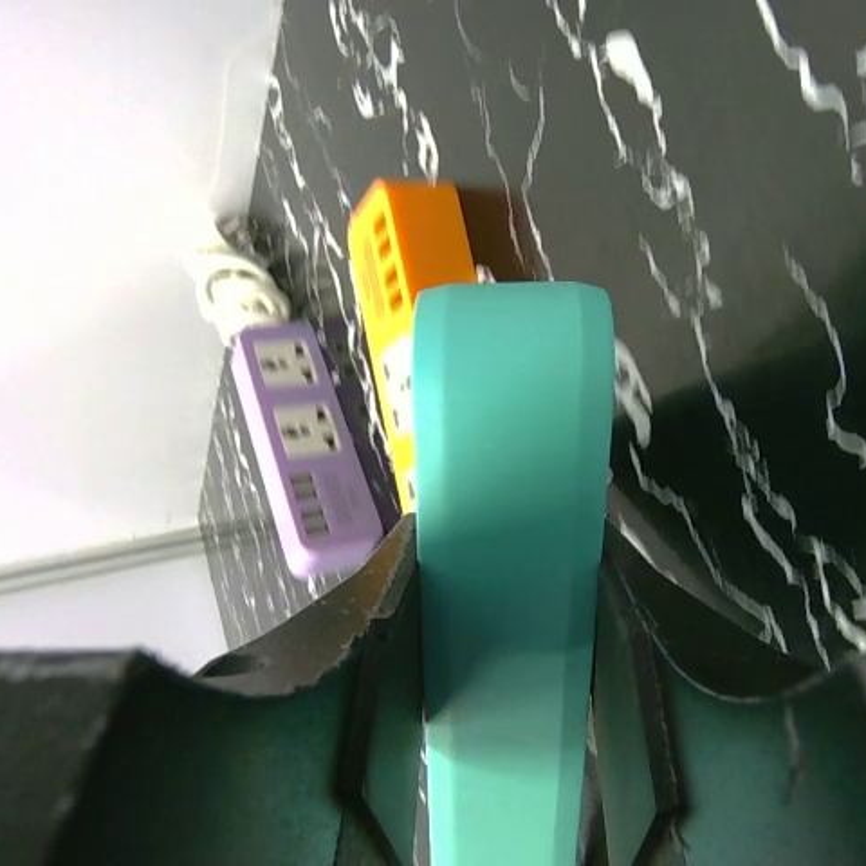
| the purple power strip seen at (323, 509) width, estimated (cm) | 5.3 |
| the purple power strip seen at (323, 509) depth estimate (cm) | 39.2 |
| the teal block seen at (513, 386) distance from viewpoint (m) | 0.103 |
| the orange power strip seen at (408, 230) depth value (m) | 0.266 |
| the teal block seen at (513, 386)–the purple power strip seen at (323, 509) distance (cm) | 31.1 |
